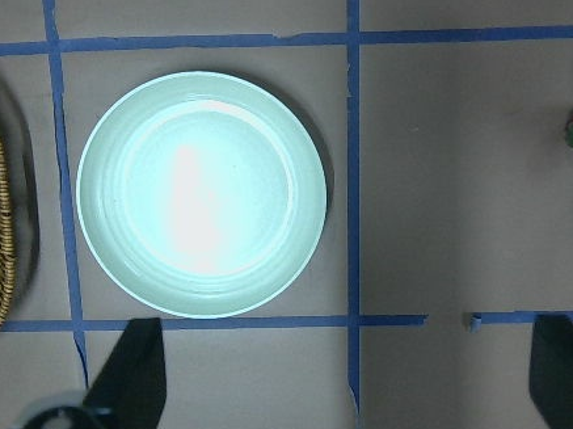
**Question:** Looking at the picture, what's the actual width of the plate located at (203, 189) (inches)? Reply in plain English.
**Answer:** I'd say 7.8 inches.

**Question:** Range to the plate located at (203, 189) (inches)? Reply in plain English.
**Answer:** Around 19.6 inches.

